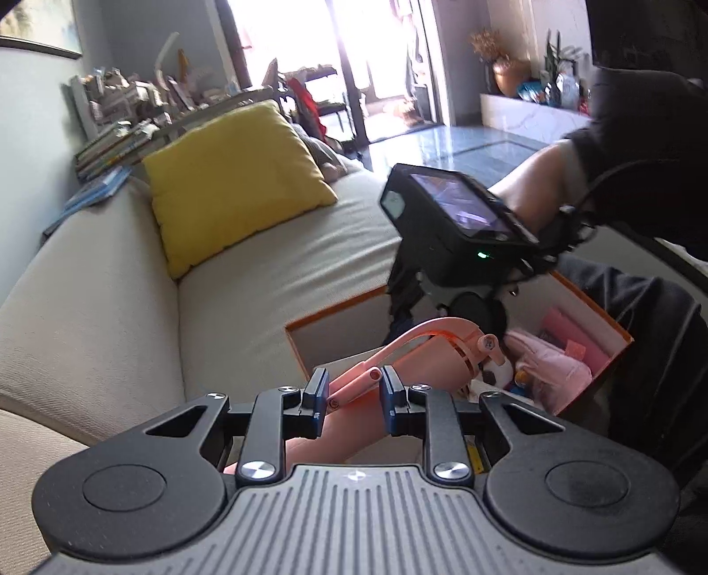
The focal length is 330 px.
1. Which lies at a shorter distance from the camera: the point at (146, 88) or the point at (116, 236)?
point at (116, 236)
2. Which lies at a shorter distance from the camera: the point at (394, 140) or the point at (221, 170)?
point at (221, 170)
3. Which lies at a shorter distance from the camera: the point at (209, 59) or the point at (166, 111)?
point at (166, 111)
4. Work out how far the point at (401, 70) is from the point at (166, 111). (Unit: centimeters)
252.0
